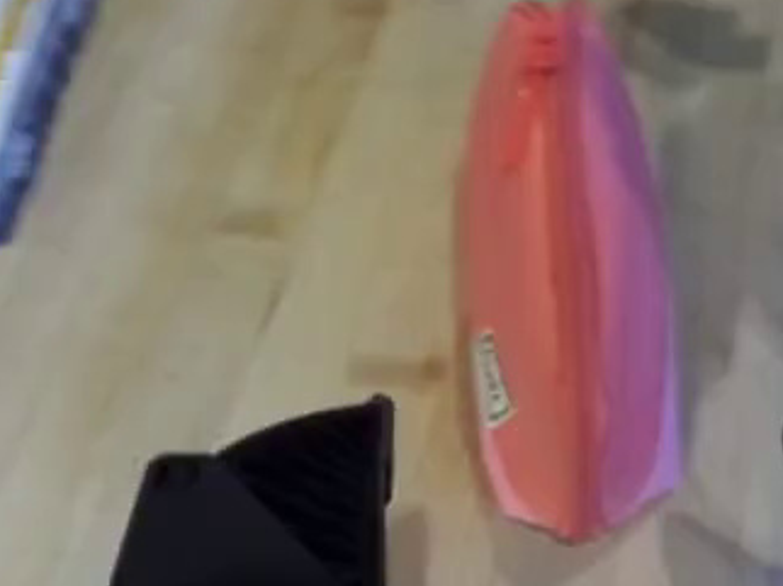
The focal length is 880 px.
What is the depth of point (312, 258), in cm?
43.7
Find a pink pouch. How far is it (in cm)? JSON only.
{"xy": [565, 285], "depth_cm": 31.7}
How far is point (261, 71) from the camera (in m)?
0.487
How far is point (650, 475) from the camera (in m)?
0.361
